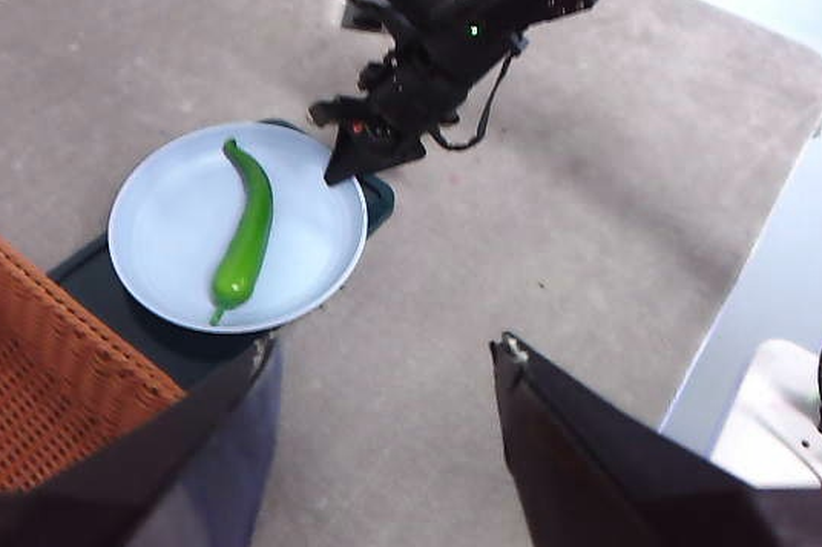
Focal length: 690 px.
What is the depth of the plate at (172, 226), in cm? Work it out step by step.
Real size ≈ 20.6 cm
Opposite edges: (111, 254), (365, 203)
Size in the image = √((365 − 111)² + (254 − 203)²) = 259 px
Distance = focal length × real size ÷ size in the image = 690 × 20.6 ÷ 259 = 54.9 cm
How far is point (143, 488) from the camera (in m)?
0.079
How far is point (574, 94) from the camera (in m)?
0.743
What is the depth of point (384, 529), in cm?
44.7
